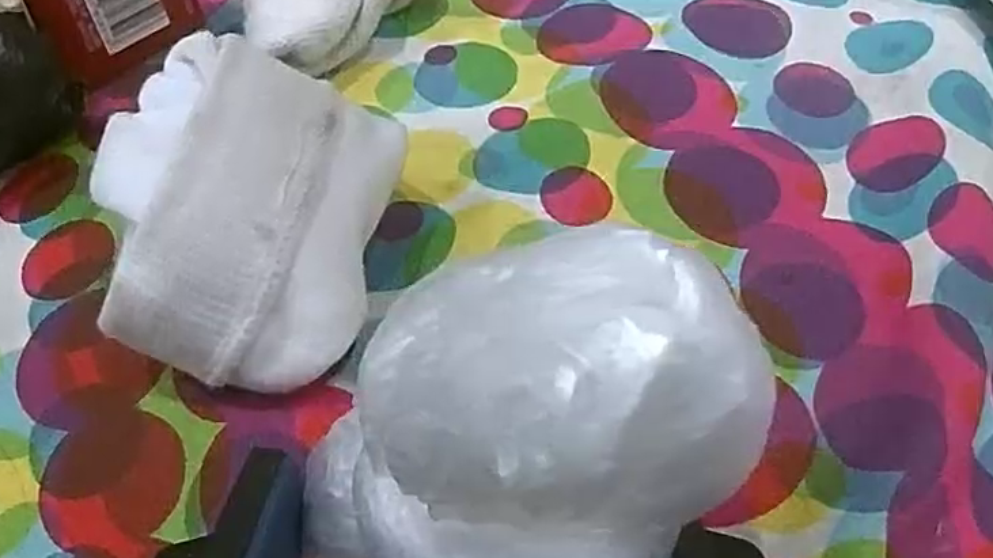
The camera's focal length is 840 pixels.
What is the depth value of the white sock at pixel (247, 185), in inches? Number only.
5
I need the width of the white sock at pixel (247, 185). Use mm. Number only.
46
